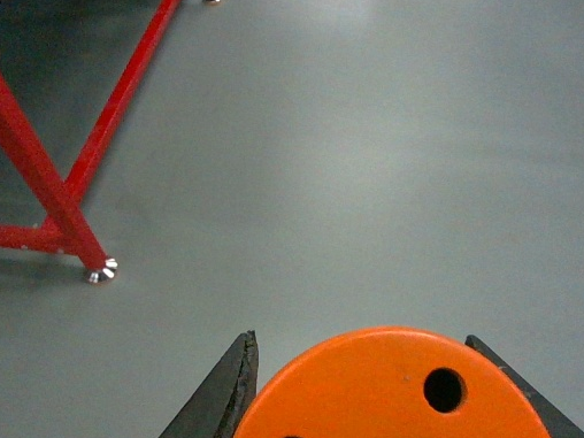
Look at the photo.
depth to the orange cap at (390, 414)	6.3 cm.
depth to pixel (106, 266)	113.2 cm.
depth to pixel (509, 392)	6.5 cm.
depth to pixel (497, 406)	6.6 cm.
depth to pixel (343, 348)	6.6 cm.
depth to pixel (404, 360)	6.5 cm.
